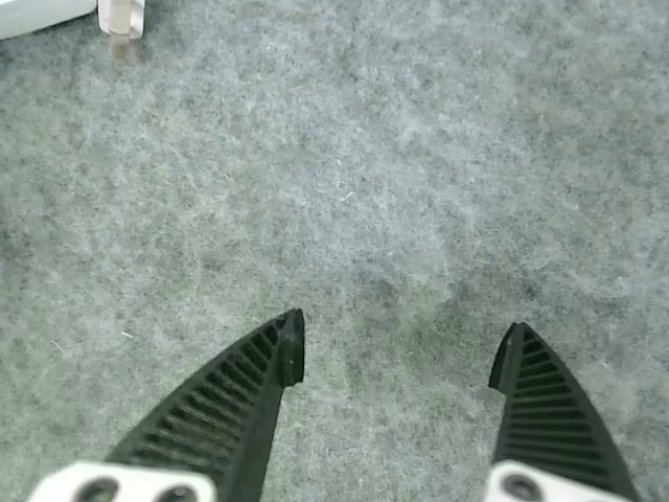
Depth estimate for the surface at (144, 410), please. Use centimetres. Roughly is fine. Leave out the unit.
16
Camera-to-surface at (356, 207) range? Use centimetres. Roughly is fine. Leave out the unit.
18
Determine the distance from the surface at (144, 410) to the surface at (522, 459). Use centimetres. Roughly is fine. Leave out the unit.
13
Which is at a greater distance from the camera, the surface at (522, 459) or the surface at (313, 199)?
surface at (313, 199)
